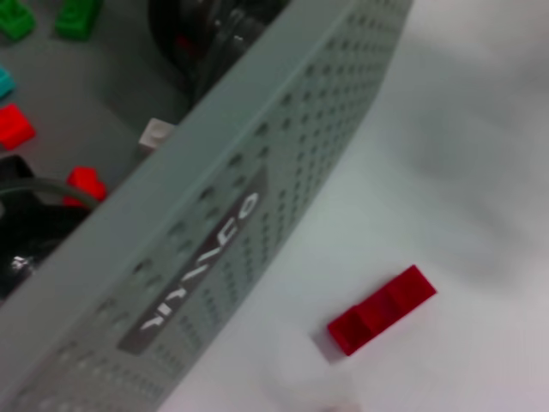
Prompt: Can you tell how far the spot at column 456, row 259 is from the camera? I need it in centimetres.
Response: About 24.4 cm

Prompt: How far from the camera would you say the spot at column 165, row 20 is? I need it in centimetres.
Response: About 24.2 cm

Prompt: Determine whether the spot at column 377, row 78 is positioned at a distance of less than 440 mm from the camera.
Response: Yes

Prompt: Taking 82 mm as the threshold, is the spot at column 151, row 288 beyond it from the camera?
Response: Yes

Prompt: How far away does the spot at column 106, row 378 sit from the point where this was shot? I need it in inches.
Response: About 5.0 in

